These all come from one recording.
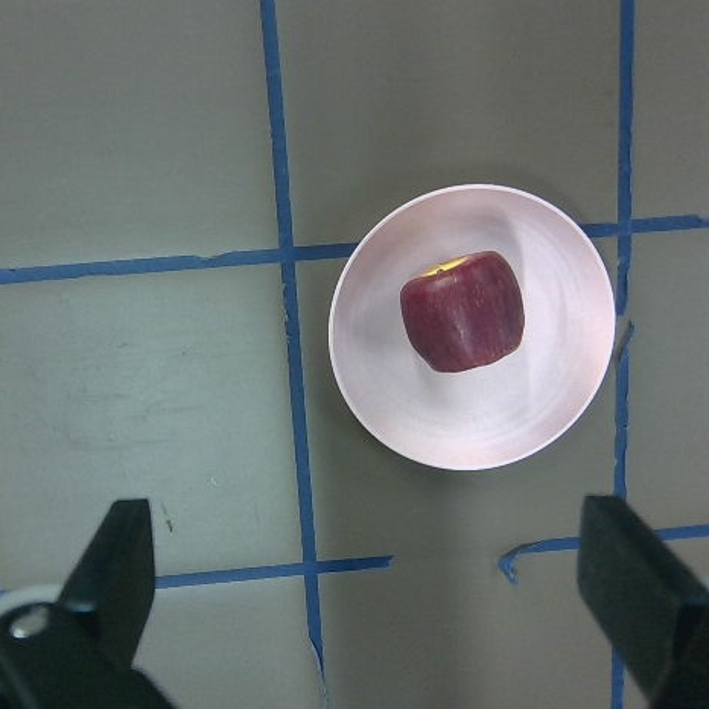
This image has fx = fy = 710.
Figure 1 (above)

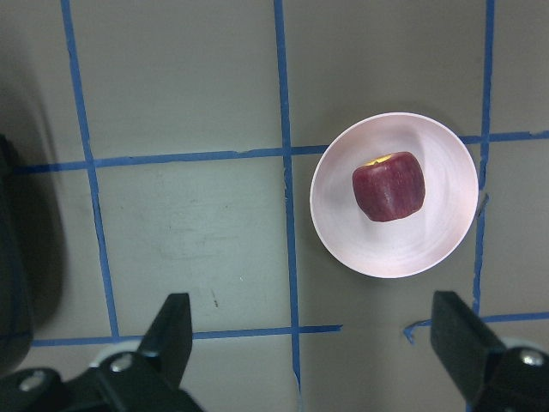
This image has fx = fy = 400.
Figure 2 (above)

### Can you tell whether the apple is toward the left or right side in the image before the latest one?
right

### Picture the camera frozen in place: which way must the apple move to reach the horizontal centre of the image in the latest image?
left

